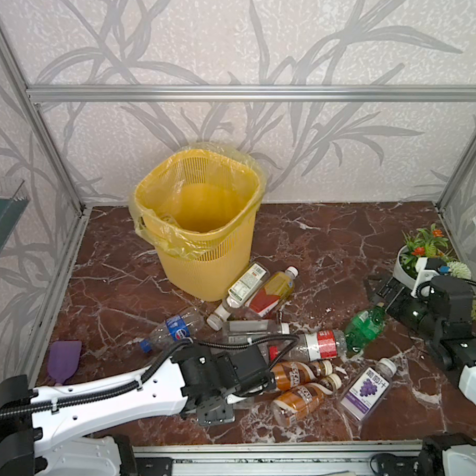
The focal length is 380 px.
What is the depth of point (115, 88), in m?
0.957
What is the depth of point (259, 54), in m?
0.911
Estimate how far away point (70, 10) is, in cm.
83.0
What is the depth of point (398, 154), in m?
1.140
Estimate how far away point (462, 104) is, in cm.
101.0
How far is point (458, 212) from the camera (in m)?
1.202
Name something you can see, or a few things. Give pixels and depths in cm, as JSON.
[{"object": "purple sponge block", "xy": [62, 355], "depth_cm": 91.2}]
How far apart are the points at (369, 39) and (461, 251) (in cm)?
68.4
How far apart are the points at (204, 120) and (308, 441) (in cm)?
81.9
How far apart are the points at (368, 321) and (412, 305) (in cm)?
23.4
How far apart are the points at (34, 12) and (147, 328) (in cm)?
75.7
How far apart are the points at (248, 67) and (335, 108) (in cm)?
25.9
